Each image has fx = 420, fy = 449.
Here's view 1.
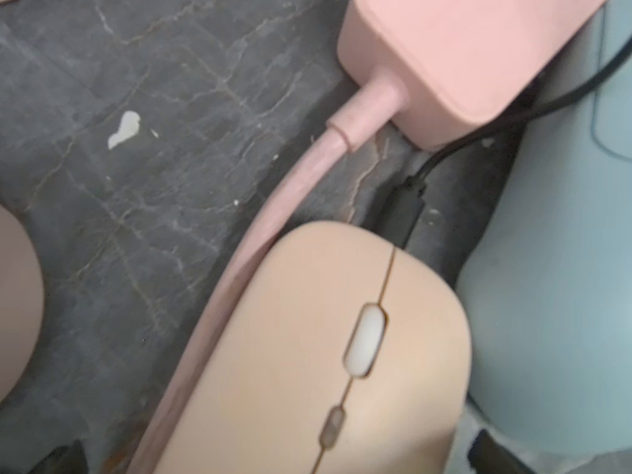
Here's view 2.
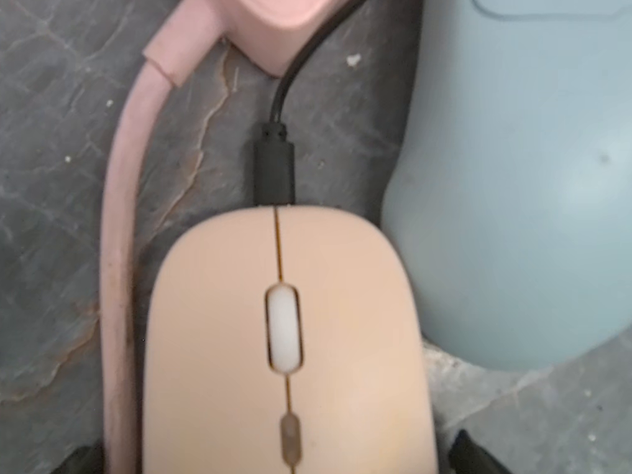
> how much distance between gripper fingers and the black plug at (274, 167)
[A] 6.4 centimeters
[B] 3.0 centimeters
[A]
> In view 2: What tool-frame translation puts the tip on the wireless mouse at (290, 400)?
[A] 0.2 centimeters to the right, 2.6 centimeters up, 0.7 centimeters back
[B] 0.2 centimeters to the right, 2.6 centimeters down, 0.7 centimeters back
[A]
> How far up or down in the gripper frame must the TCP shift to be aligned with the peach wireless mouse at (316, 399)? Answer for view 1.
1.6 centimeters up.
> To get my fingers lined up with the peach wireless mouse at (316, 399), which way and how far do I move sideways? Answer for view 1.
0.8 centimeters to the right.
